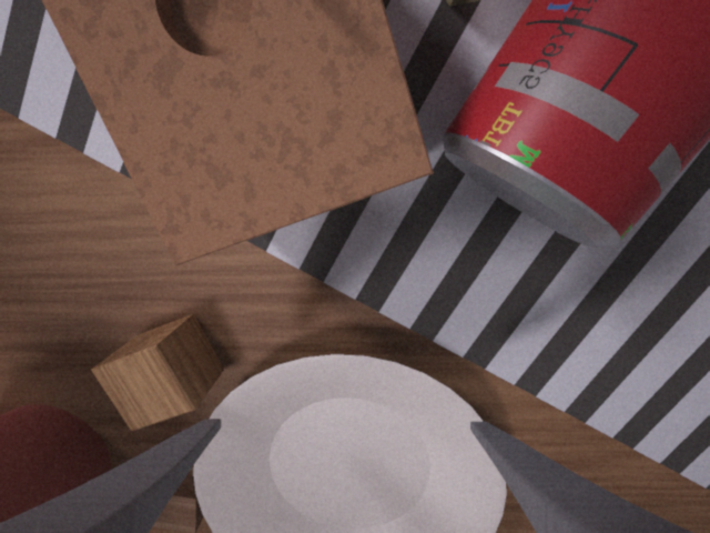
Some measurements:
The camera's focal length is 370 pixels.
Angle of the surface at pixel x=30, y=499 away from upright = 8 degrees
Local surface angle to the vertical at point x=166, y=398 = 90 degrees
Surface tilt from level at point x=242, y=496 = 29 degrees
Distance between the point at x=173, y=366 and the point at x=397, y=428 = 11.3 centimeters
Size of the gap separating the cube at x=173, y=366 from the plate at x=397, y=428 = 0.8 centimeters
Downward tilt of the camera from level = 73 degrees
